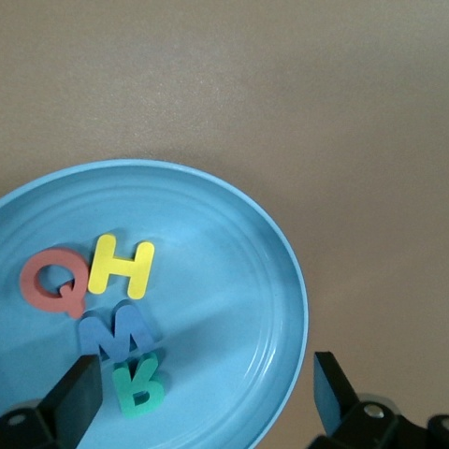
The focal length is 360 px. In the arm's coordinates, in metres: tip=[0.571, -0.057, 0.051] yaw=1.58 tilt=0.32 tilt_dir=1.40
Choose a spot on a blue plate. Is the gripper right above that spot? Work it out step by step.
Blue plate: at (223, 306)
Spot straight below the gripper: (185, 314)
Offset right in the image ≈ 0.022 m
Offset up in the image ≈ 0.003 m
Image right, in the arm's axes = (cos(yaw), sin(yaw)) = (cos(1.58), sin(1.58)) = (-0.009, 1.000)
Image up, in the arm's axes = (-sin(yaw), cos(yaw)) = (-1.000, -0.009)
Move = offset right × image right + offset up × image up = 0.022 × (-0.009, 1.000) + 0.003 × (-1.000, -0.009) = (-0.003, 0.022) m
New position = tip + move = (0.571, -0.057) + (-0.003, 0.022) = (0.568, -0.035) m
Length of the move = √((-0.003)² + 0.022²) = 0.022 m
Lined up (within 0.02 m)? 0.022 ≥ 0.02, so no
